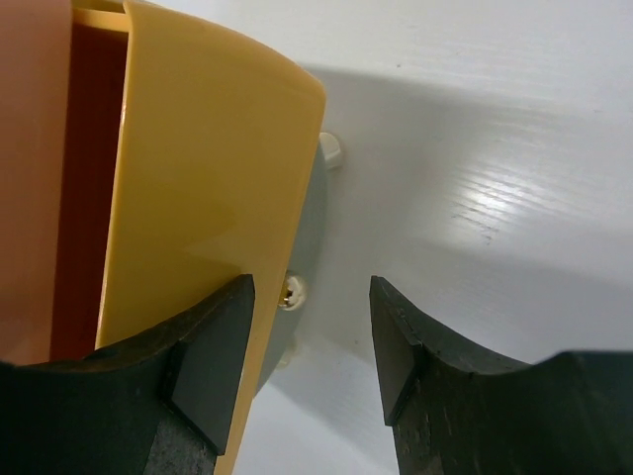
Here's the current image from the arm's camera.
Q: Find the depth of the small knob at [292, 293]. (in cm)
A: About 22.8 centimetres.
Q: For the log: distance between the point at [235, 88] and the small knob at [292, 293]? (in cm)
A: 13.5 centimetres
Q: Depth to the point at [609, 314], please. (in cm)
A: 18.5 centimetres, roughly.
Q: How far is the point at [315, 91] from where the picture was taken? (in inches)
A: 5.7 inches, roughly.
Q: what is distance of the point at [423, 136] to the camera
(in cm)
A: That's 23.1 centimetres.
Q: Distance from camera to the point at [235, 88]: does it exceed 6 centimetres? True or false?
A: True
